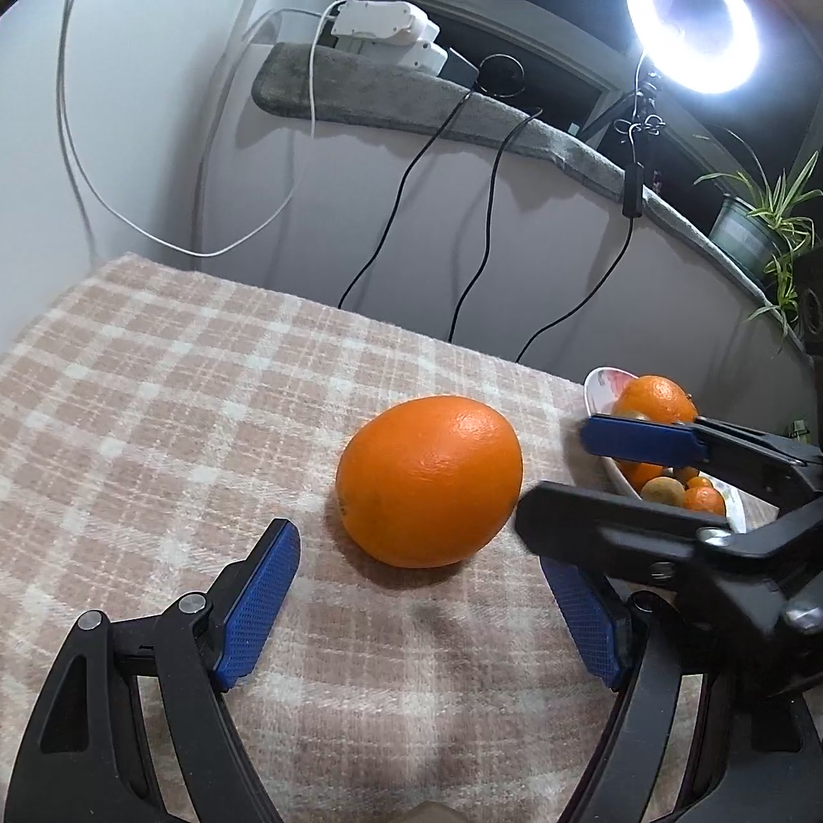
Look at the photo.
Question: Width of the big orange located at (428, 481) please. Report lengths in millimetres.
Answer: 68

Question: Depth comparison between the big orange located at (428, 481) and the plate: which is farther?
Answer: plate

